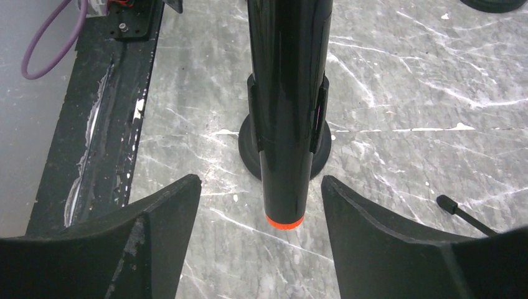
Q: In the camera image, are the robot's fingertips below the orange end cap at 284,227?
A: no
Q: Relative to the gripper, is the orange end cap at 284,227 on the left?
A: no
